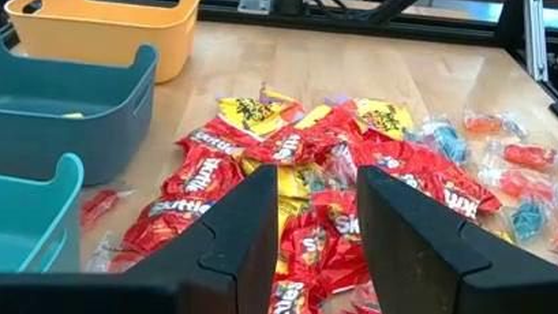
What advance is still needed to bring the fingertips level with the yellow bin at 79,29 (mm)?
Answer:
380 millimeters more.
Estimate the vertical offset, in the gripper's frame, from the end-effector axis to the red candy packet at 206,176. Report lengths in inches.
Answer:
Move 5 inches down.
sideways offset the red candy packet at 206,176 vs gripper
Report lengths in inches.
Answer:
Approximately 3 inches to the left.
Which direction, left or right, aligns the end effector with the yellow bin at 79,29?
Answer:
My answer: left.
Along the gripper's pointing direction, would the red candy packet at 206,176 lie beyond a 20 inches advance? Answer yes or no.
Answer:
No
